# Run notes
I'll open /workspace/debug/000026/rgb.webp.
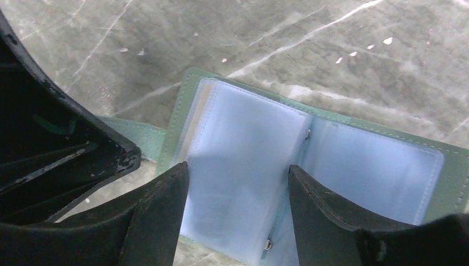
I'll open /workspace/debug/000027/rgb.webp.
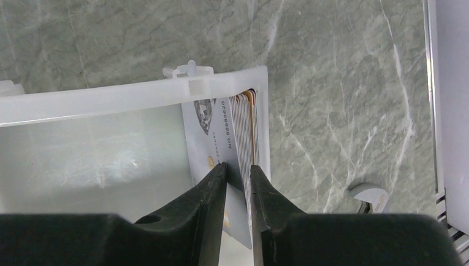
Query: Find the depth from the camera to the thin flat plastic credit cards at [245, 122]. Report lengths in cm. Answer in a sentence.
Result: The thin flat plastic credit cards at [245, 122] lies at roughly 13.0 cm from the camera.
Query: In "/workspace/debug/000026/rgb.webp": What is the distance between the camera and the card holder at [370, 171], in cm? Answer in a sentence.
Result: The distance between the camera and the card holder at [370, 171] comes out to 12.6 cm.
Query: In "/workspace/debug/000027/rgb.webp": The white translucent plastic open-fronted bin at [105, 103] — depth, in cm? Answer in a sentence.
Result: The distance between the camera and the white translucent plastic open-fronted bin at [105, 103] comes out to 9.8 cm.
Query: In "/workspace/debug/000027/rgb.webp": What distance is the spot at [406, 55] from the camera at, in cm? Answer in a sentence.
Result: Seen from the camera, the spot at [406, 55] lies at a depth of 24.7 cm.
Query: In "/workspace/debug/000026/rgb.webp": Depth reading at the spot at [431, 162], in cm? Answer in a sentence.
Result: The spot at [431, 162] lies at roughly 11.1 cm from the camera.
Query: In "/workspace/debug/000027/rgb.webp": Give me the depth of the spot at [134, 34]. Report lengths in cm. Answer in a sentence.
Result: The estimated depth of the spot at [134, 34] from the camera is 17.2 cm.
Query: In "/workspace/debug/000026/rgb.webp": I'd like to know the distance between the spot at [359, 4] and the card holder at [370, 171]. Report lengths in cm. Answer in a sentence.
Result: The straight-line distance between the spot at [359, 4] and the card holder at [370, 171] is 9.5 cm.
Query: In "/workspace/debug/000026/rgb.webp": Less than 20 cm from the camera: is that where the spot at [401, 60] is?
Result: Yes.
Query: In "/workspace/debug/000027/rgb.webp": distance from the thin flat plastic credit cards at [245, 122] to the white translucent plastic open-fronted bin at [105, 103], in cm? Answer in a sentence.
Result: Taking depth into account, the thin flat plastic credit cards at [245, 122] and the white translucent plastic open-fronted bin at [105, 103] are 6.1 cm apart.
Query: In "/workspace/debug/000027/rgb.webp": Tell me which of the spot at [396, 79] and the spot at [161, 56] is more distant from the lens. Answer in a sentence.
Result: Of the two, the spot at [396, 79] and the spot at [161, 56], the farther is the spot at [396, 79].
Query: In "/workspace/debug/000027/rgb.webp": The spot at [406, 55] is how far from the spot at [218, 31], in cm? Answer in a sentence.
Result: Measured point to point, the spot at [218, 31] and the spot at [406, 55] are 18.6 cm apart.
